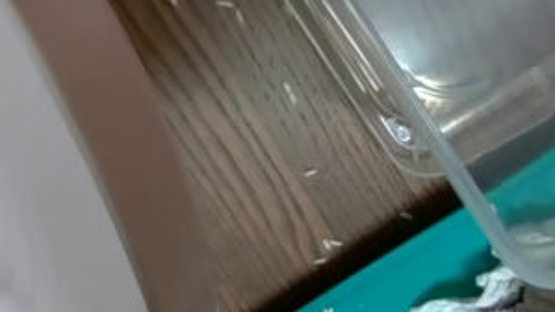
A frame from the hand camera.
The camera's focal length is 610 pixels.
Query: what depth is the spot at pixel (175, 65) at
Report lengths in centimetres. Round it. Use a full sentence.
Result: The spot at pixel (175, 65) has a depth from the camera of 25 cm.
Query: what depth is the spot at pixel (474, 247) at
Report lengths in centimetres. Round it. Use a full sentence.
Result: The spot at pixel (474, 247) has a depth from the camera of 29 cm.
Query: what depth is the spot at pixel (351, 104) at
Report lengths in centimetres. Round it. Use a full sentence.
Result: The spot at pixel (351, 104) has a depth from the camera of 26 cm.
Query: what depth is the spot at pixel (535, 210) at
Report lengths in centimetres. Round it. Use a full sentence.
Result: The spot at pixel (535, 210) has a depth from the camera of 29 cm.
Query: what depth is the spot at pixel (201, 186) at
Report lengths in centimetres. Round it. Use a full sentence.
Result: The spot at pixel (201, 186) has a depth from the camera of 26 cm.
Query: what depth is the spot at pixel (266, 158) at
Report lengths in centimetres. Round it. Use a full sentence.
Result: The spot at pixel (266, 158) has a depth from the camera of 26 cm.
